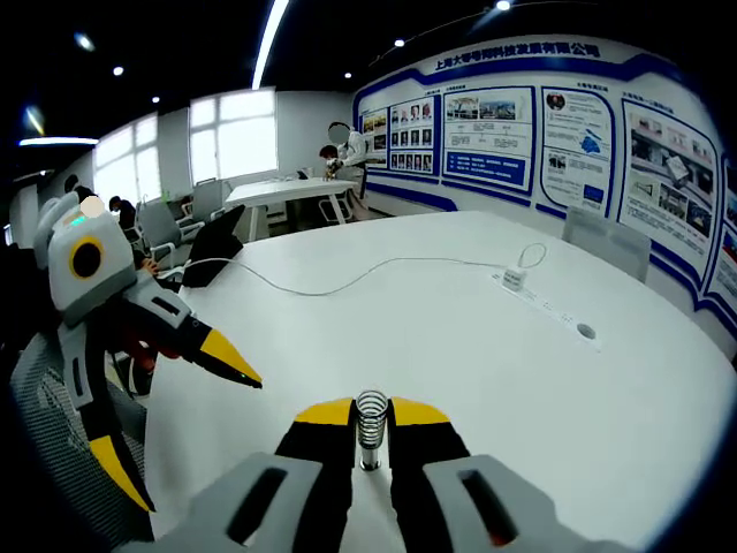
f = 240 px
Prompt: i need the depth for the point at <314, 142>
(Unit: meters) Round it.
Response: ~4.03 meters

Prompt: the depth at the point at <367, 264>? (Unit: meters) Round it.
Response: ~0.49 meters

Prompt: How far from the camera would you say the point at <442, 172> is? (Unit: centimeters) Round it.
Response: ~263 centimeters

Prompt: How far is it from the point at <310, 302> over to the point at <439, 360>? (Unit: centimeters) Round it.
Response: ~21 centimeters

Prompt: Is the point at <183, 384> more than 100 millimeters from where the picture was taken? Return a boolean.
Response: true

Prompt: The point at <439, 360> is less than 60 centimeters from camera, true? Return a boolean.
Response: true

